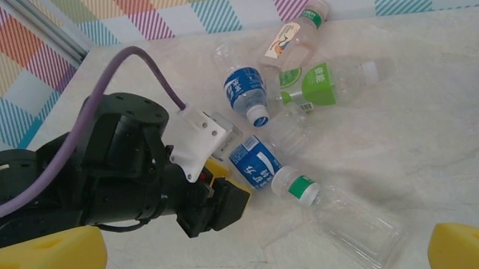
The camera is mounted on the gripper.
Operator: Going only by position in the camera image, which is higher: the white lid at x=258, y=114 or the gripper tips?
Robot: the white lid at x=258, y=114
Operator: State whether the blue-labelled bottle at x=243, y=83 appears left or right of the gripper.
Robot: left
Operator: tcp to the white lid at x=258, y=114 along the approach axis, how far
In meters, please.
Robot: 0.373 m
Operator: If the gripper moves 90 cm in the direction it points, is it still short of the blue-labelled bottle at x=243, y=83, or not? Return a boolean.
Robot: false
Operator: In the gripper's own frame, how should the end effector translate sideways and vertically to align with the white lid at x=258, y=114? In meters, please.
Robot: left 0.007 m; down 0.136 m
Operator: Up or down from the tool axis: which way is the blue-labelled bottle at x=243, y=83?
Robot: down
